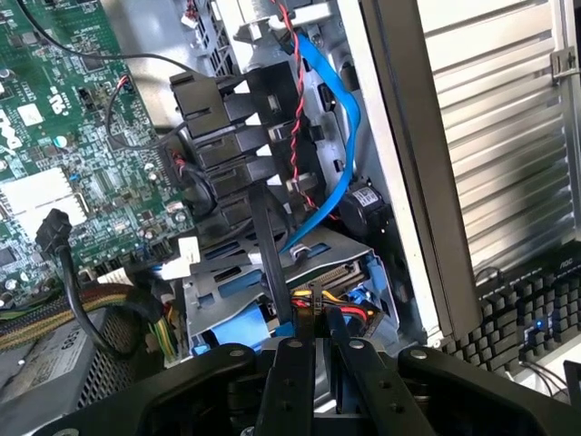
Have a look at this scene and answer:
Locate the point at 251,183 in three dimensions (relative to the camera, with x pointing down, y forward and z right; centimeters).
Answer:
(-2.5, 24.0, -2.6)

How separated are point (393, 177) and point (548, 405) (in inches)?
4.94

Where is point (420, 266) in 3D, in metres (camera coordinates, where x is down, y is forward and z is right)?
(0.026, 0.203, 0.074)

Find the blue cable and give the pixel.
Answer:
[354, 117]

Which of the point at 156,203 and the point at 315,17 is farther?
the point at 156,203

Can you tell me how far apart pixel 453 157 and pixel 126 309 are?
0.378 meters

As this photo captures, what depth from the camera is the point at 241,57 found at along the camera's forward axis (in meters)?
0.219

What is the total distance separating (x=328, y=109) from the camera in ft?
0.765

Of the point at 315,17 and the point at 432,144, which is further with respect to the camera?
the point at 432,144

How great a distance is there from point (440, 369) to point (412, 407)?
24 millimetres

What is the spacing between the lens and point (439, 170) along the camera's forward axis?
0.196 metres

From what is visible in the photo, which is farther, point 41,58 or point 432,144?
point 41,58

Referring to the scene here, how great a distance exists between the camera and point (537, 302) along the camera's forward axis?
0.443 meters

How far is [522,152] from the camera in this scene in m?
0.449

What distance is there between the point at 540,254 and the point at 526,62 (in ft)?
0.835

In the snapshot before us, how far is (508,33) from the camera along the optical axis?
0.412 meters

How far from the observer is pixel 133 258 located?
0.945 feet

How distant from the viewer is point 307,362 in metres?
0.096
